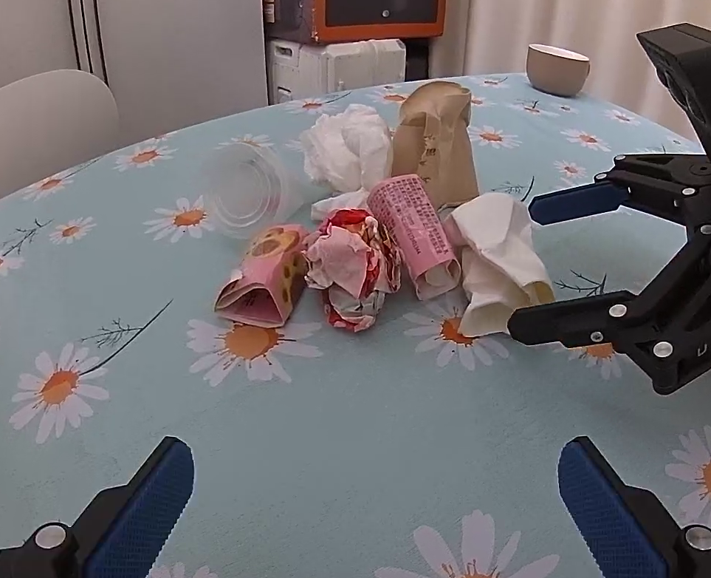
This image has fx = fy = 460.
From where the picture was taken, point <481, 491> is about 15.8 cm away.
Measured from the camera, the farther of point <600, 310> and point <490, 41> is point <490, 41>.
As for point <437, 186> and point <195, 138>, the farther away is point <195, 138>.
